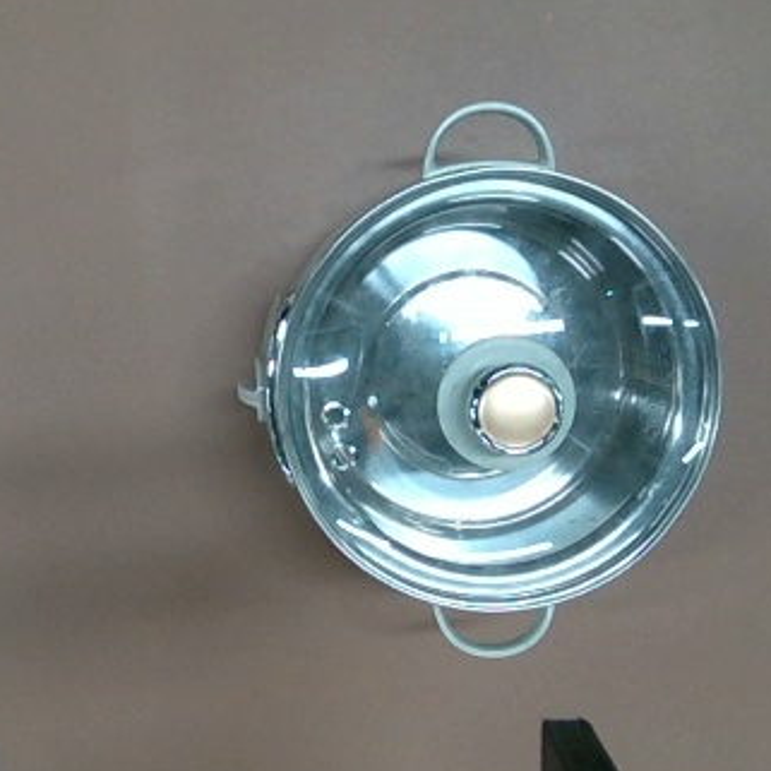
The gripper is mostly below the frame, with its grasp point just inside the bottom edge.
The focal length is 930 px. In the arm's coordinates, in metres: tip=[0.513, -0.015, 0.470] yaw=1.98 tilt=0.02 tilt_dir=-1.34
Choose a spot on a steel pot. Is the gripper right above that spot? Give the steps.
Steel pot: pixel (486, 390)
Going straight down, the gripper lands at: (317, 434)
Offset right in the image ≈ 0.083 m
Offset up in the image ≈ 0.031 m
Image right, in the arm's axes = (cos(yaw), sin(yaw)) = (cos(1.98), sin(1.98)) = (-0.398, 0.917)
Image up, in the arm's axes = (-sin(yaw), cos(yaw)) = (-0.917, -0.398)
Move = offset right · image right + offset up · image up = 0.083 · (-0.398, 0.917) + 0.031 · (-0.917, -0.398) = (-0.061, 0.064) m
Target = tip + move = (0.513, -0.015) + (-0.061, 0.064) = (0.452, 0.049) m
Distance to move = √((-0.061)² + 0.064²) = 0.088 m
Lined up (within 0.02 m)? 0.088 ≥ 0.02, so no
